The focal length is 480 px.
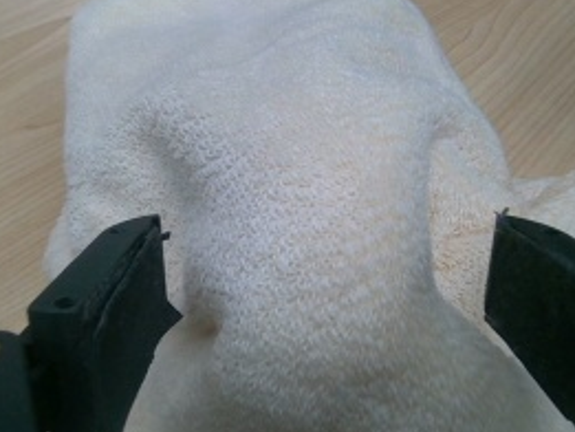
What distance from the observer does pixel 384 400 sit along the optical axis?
0.089 m

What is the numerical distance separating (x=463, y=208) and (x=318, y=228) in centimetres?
4.8

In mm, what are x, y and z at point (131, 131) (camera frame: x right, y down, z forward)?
(-35, -19, 106)

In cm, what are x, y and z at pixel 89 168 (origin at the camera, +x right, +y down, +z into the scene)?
(-4.8, -1.2, 11.5)

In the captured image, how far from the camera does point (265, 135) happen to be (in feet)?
0.342

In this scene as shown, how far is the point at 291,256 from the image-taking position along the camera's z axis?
0.079 m

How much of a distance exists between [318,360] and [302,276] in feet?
0.063

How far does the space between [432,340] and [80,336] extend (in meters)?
0.059

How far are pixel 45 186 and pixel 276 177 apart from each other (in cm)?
15.0

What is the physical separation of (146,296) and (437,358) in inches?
2.14

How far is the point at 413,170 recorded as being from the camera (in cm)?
8.9

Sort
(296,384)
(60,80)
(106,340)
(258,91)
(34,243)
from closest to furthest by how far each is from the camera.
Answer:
(106,340) → (296,384) → (258,91) → (34,243) → (60,80)

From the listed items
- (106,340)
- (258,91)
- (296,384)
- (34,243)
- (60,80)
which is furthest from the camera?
(60,80)

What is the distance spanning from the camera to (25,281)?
18.7 cm

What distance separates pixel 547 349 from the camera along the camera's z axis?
82mm

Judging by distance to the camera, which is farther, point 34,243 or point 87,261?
point 34,243

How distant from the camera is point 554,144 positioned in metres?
0.259

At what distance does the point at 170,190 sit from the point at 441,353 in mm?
62

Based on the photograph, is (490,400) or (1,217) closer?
(490,400)

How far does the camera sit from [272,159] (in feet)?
0.326

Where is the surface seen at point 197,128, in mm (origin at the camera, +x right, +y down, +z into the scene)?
(-18, -17, 93)

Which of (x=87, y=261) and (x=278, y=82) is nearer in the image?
(x=87, y=261)

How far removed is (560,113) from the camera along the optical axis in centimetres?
27.1
